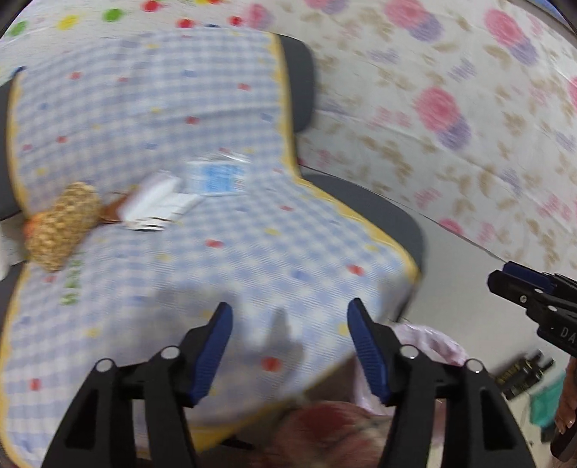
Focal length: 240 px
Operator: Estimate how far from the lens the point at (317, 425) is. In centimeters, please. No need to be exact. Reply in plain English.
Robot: In camera coordinates, the point at (317, 425) has a depth of 15 cm.
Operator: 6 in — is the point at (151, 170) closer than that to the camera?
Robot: no
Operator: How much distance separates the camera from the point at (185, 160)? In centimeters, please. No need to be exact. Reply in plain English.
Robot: The z-distance from the camera to the point at (185, 160) is 41 cm.
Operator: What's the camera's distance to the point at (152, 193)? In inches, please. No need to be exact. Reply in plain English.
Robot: The distance from the camera to the point at (152, 193) is 13 in.
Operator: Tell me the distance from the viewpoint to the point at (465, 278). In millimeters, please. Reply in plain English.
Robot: The distance from the camera to the point at (465, 278) is 528 mm.
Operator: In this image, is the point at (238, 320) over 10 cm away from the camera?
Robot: yes
